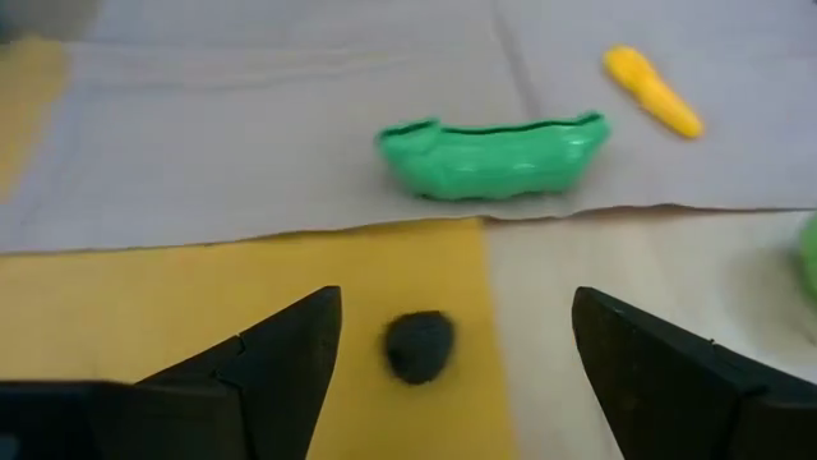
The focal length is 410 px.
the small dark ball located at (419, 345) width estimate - 24 millimeters.
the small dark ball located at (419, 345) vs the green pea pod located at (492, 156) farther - The green pea pod.
